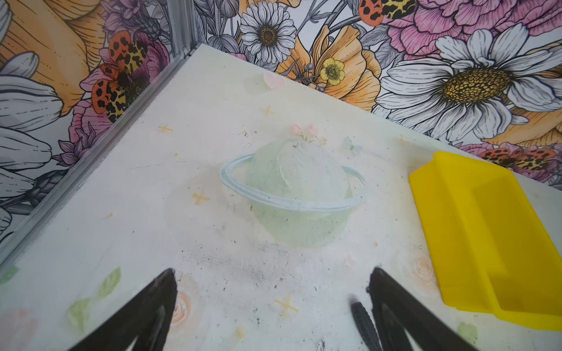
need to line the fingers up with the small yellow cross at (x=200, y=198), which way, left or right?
left
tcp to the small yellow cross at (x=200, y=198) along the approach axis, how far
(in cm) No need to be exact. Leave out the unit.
19
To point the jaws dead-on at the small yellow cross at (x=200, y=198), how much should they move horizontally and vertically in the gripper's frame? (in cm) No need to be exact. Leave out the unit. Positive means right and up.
[-11, -8]
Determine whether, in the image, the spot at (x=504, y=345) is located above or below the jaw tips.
below
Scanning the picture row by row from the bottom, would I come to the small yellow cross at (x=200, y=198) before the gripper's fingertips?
no
